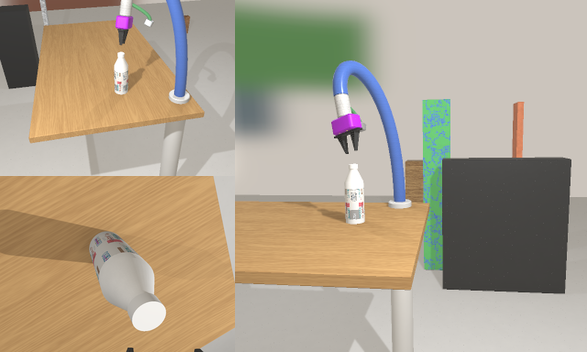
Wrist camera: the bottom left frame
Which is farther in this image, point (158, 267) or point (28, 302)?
point (158, 267)

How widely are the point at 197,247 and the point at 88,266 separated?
22.3 cm

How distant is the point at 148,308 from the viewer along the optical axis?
143 millimetres

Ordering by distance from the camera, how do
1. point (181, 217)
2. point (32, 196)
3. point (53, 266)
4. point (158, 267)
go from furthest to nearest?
1. point (158, 267)
2. point (181, 217)
3. point (53, 266)
4. point (32, 196)

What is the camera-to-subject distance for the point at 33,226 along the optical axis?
0.27 meters

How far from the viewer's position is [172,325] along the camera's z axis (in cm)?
43.0

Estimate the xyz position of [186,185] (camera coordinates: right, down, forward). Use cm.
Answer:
(11.8, -13.5, 30.7)

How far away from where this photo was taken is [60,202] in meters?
0.27

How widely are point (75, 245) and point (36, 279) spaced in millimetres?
90

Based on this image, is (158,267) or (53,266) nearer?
(53,266)

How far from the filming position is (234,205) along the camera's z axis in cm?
126.1

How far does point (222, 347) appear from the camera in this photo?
74.31 inches

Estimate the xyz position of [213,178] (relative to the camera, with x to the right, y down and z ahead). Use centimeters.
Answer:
(16.9, -15.1, 31.4)

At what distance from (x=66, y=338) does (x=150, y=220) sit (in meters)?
0.29

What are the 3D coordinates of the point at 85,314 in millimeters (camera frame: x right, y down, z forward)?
(-64, 102, 358)

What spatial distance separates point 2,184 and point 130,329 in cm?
35.6

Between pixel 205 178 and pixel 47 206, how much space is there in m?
0.27

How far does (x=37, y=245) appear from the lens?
285 mm

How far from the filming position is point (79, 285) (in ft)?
1.08

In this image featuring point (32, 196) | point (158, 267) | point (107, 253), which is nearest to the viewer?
point (107, 253)

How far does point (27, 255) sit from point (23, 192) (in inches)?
3.73

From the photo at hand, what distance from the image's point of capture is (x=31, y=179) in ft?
0.82
